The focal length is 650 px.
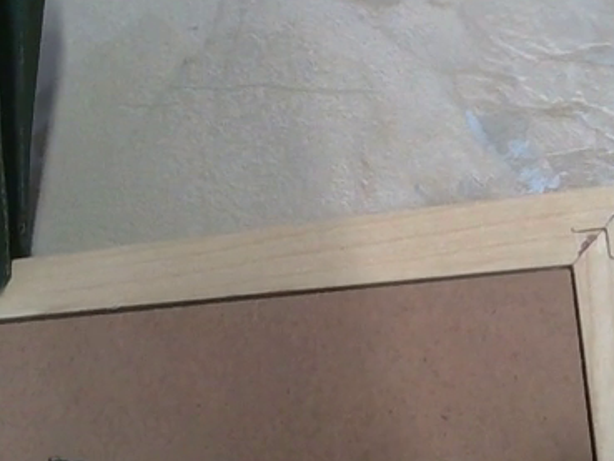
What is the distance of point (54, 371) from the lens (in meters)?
0.16

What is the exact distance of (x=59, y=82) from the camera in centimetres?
20.4

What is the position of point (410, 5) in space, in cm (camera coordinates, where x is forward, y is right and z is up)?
(16.9, 2.7, 5.7)

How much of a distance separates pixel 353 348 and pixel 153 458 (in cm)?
5.1

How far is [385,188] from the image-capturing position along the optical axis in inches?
6.07

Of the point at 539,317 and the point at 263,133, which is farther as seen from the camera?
the point at 263,133

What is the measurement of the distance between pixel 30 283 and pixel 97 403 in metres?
0.04

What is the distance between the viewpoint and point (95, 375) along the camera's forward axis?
155 millimetres

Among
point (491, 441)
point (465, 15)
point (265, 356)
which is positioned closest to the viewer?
point (491, 441)

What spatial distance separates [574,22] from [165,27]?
11.4 cm

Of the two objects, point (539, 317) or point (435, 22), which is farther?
point (435, 22)

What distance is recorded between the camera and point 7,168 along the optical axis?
173 millimetres

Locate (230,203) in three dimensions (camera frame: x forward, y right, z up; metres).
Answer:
(0.168, -0.019, 0.007)

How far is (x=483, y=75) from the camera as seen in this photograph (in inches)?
6.10

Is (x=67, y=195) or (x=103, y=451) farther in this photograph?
(x=67, y=195)

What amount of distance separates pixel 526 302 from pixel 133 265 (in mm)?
92

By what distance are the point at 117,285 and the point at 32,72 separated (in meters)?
0.06

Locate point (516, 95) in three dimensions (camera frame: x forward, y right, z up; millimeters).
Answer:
(150, 49, 31)

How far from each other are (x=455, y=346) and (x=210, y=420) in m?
0.06

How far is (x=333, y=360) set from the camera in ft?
0.44

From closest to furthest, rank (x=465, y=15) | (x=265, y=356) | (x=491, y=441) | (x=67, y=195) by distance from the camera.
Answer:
1. (x=491, y=441)
2. (x=265, y=356)
3. (x=465, y=15)
4. (x=67, y=195)

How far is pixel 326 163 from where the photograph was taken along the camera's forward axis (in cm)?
16.2

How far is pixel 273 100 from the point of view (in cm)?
17.4
